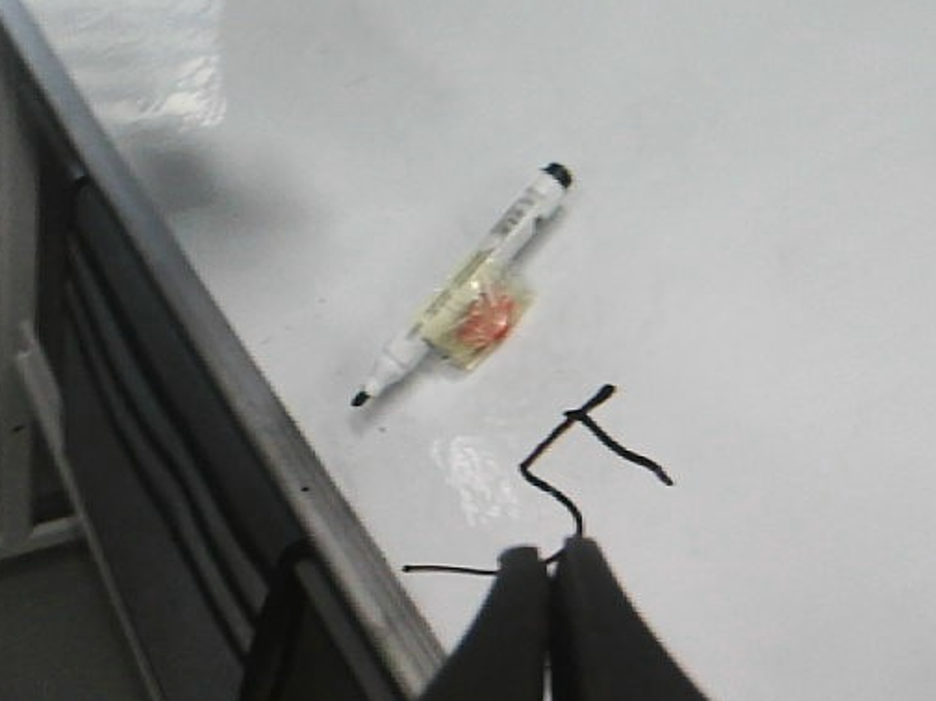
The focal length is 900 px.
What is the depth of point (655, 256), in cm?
37.5
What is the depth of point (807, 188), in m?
0.360
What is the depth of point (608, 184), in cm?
39.8
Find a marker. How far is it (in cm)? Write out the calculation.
Pixel: (538, 203)
Edge pixels: (359, 405), (567, 169)
Span in the image = sqrt((567 - 359)**2 + (405 - 169)**2) = 315 px
Actual span ~ 13.6 cm
Depth = focal length * actual span / span in the image = 900 * 13.6 / 315 = 38.9 cm
